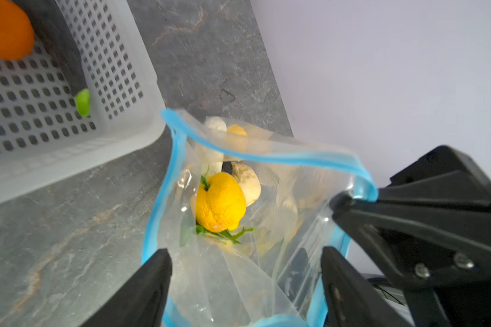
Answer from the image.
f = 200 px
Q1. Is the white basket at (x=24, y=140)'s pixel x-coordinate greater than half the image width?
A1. no

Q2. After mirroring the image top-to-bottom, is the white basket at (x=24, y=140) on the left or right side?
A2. left

